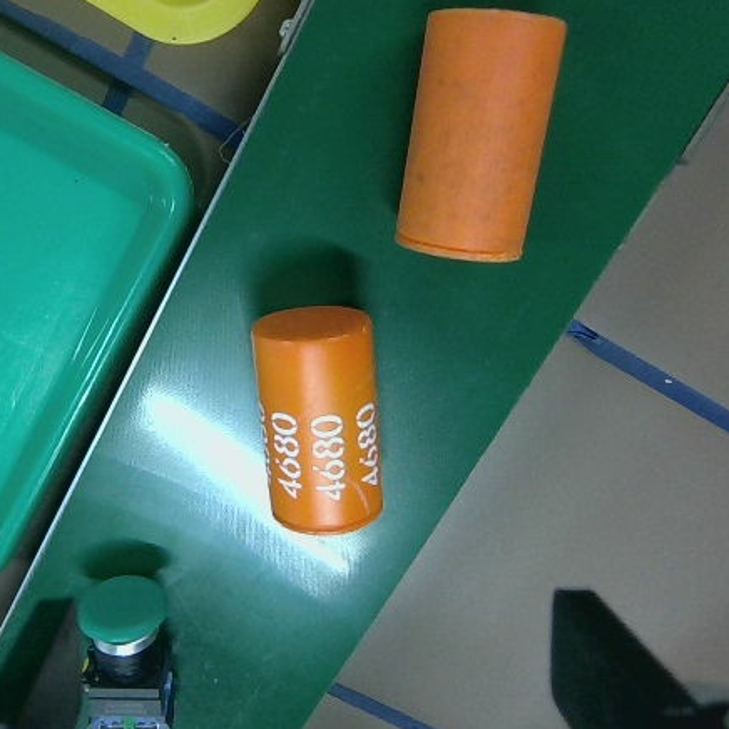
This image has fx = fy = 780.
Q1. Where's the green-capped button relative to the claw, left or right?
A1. The side of the gripper that the green-capped button is on is the left.

